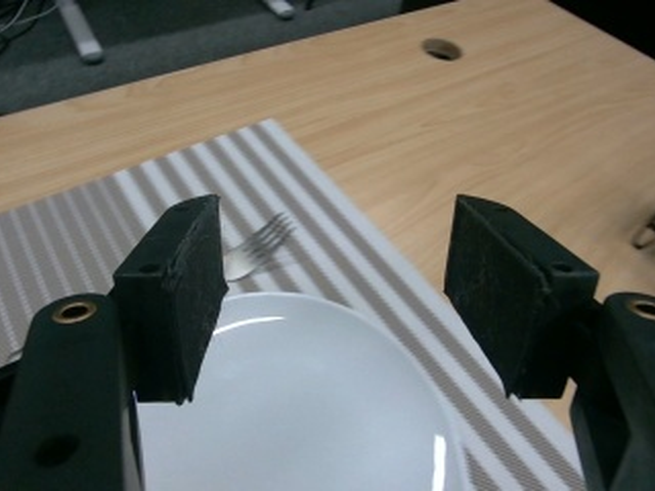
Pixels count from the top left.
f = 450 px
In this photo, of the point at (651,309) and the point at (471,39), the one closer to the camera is the point at (651,309).
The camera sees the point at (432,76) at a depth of 49.4 centimeters.
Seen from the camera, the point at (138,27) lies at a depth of 171.4 centimeters.
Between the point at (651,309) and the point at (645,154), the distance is 48.0 centimeters.
